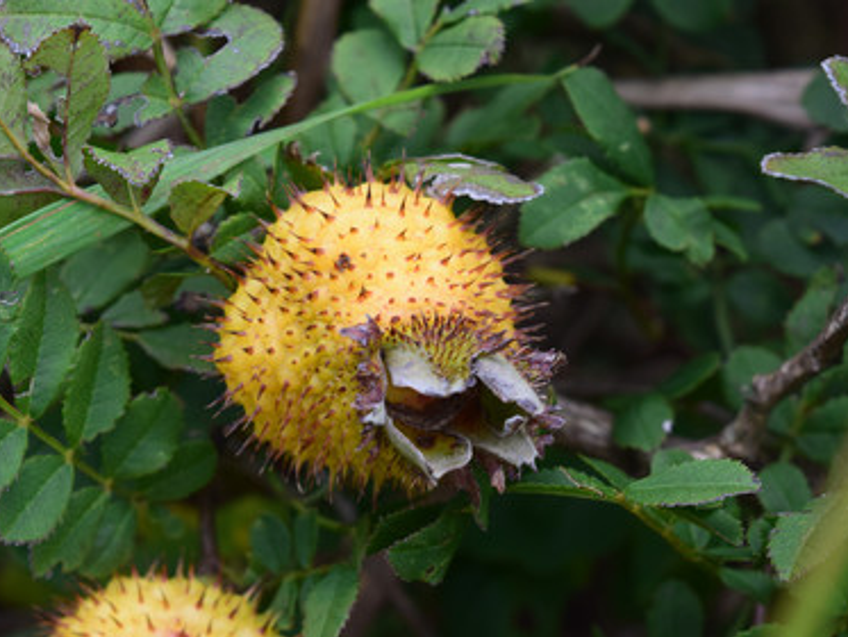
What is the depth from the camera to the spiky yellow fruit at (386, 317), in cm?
48.9
